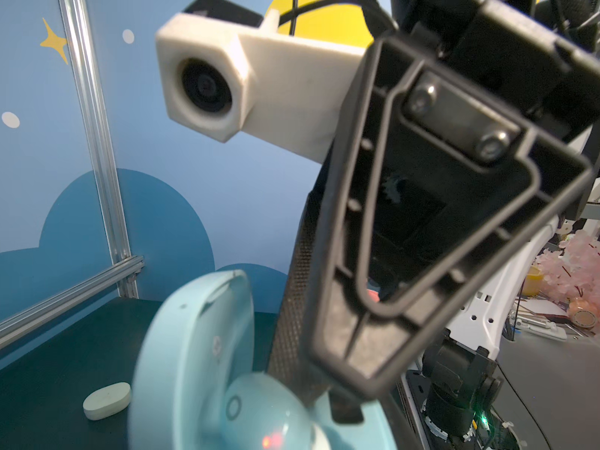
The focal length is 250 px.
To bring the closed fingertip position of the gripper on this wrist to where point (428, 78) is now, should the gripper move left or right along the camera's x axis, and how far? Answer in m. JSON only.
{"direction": "right", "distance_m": 0.034}

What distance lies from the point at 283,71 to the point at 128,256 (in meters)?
0.76

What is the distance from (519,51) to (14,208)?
0.70 metres

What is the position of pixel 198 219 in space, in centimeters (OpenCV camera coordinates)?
(-26.5, -0.8, 66.4)

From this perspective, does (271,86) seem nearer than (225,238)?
Yes

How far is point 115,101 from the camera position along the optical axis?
1.994ft

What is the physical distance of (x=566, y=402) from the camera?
428 mm

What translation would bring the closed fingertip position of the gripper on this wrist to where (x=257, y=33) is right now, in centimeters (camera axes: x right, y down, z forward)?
(-1.5, -11.9, 0.3)

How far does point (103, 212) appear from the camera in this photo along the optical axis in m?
0.64

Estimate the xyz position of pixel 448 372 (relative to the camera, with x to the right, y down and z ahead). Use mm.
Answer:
(207, 191, 332)

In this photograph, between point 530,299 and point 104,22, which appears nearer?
point 104,22

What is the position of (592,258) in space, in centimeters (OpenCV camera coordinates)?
(84.5, 9.0, 71.0)

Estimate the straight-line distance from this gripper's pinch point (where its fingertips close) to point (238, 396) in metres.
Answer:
0.03

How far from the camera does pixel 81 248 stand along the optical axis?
592mm

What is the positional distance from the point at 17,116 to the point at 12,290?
0.29 m

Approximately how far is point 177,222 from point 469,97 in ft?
2.31

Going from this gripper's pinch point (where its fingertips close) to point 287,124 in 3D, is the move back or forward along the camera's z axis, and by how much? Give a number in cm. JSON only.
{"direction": "forward", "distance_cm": 2.2}

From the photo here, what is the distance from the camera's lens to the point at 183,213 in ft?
2.17

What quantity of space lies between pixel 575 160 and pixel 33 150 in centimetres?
72.9

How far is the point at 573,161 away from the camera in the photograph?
0.06 metres

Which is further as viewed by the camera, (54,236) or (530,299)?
(530,299)

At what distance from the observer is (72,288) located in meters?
0.54

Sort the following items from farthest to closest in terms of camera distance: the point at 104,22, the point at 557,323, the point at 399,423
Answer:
the point at 557,323 > the point at 104,22 > the point at 399,423

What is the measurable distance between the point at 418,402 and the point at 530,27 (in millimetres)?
498

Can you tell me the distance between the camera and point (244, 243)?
2.202 ft

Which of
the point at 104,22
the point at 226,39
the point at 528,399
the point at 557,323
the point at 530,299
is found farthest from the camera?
the point at 530,299

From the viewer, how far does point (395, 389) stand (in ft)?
1.50
